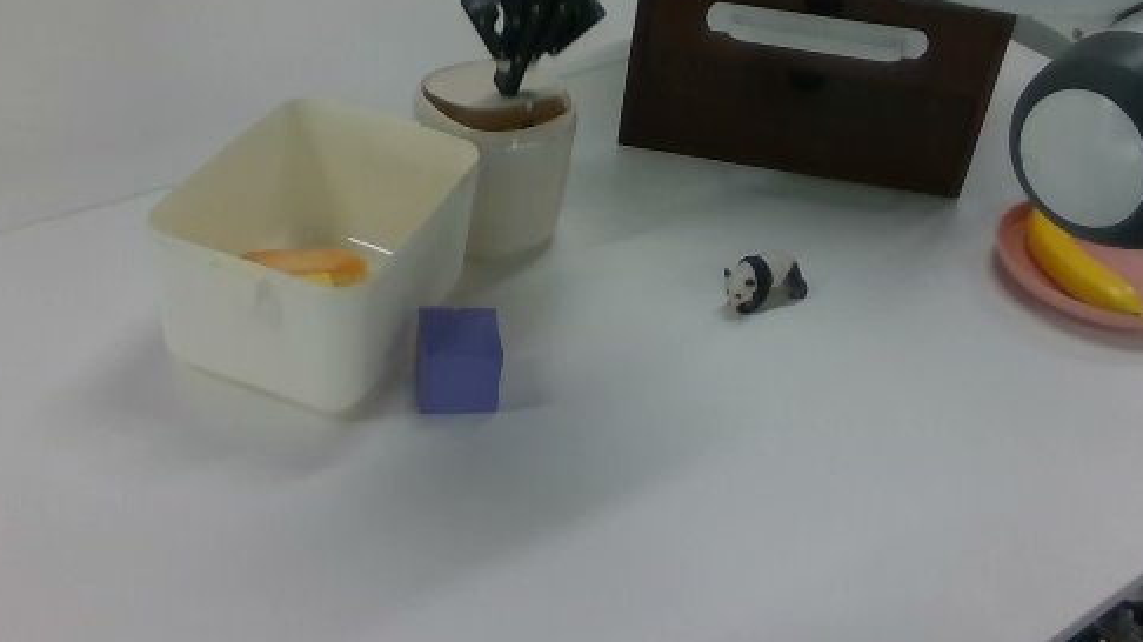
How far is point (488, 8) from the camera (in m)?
1.125
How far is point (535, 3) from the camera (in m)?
1.120
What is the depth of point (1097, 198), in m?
0.654
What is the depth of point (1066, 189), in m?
0.664
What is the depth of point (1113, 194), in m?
0.648
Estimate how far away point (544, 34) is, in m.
1.155
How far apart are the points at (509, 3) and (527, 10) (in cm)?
1.6
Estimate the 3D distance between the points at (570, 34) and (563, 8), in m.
0.042
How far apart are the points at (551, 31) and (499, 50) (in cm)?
4.4
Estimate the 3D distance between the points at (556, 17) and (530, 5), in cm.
3.3
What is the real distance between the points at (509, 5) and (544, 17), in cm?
3.9
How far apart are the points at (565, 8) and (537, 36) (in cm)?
3.7
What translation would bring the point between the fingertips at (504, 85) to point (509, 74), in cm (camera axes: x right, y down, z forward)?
0.4, -0.8, -2.1
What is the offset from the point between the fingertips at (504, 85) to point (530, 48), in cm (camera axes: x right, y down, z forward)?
2.2, -2.7, -3.8
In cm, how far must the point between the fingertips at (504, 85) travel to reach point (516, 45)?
5.8
